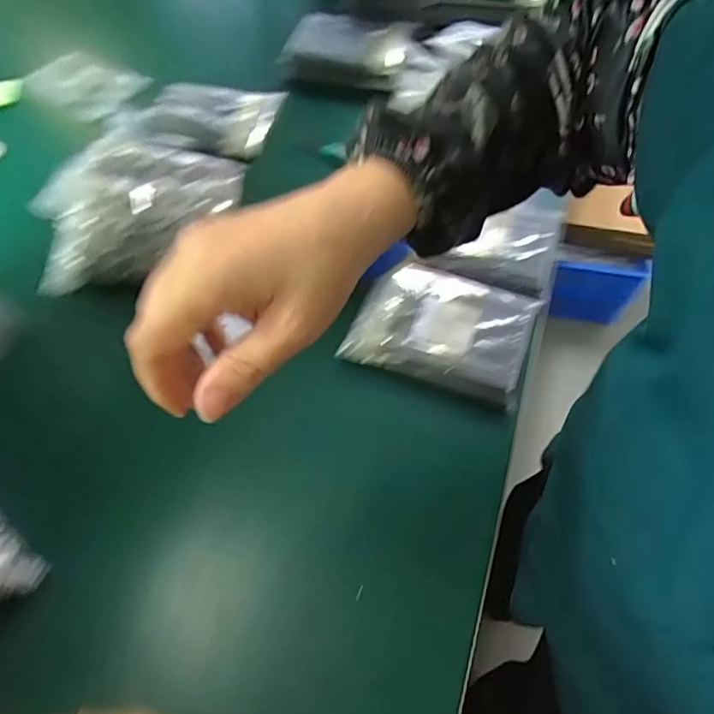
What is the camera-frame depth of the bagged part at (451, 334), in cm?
55.8
